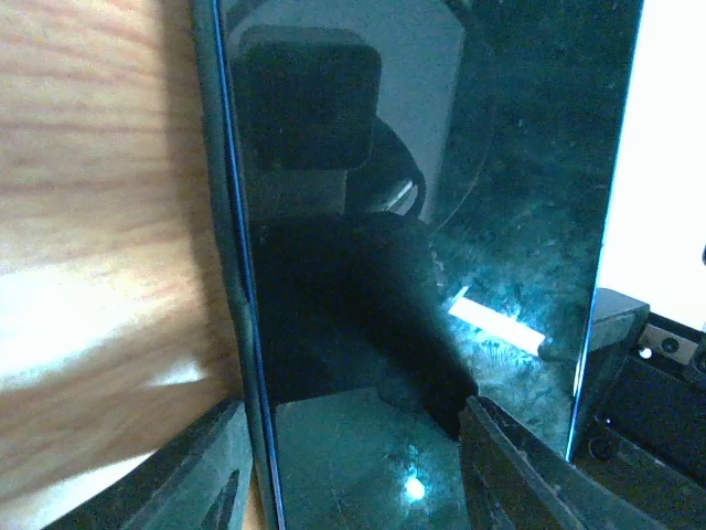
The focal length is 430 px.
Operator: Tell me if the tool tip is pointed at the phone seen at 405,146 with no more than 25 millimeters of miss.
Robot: No.
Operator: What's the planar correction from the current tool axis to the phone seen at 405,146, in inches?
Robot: The in-plane displacement from the gripper axis to the phone seen at 405,146 amounts to 0.4 inches right and 2.3 inches up.
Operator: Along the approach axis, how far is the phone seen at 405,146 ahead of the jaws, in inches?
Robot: Ignoring sideways offset, the phone seen at 405,146 is ahead of the fingertips along the tool axis by 0.5 inches.
